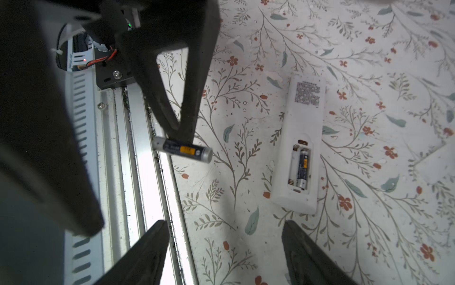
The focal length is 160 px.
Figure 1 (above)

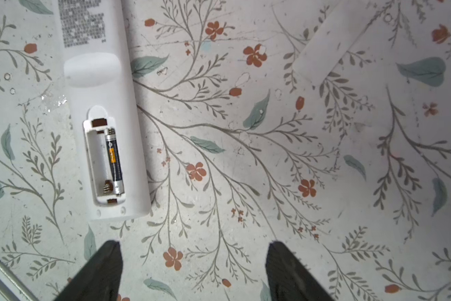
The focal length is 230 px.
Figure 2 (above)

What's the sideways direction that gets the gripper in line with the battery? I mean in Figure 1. right
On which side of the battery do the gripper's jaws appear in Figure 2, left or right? right
